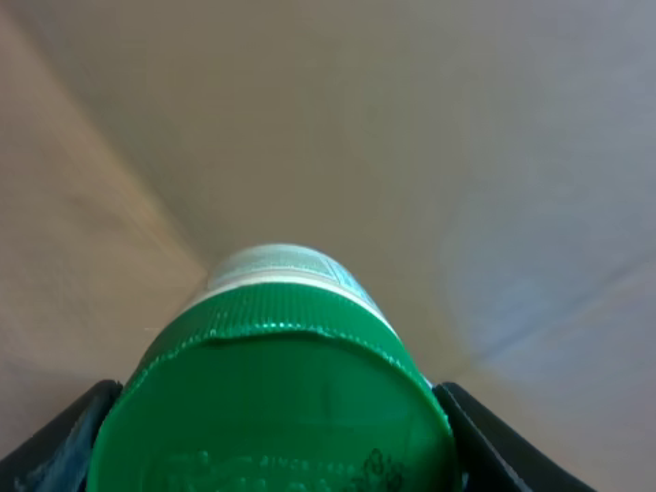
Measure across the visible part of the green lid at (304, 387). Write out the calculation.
Actual span: about 5.0 cm
Edge pixels: (126, 387), (427, 387)
Span in the image = 427 - 126 = 301 px
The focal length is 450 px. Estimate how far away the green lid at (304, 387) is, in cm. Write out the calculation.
Distance = focal length * actual span / span in the image = 450 * 5.0 / 301 = 7.5 cm
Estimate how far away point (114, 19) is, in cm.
38.0
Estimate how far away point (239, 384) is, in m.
0.07
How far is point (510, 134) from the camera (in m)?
0.26
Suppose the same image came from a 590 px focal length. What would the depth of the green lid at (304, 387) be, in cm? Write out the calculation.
Distance = focal length * actual span / span in the image = 590 * 5.0 / 301 = 9.8 cm
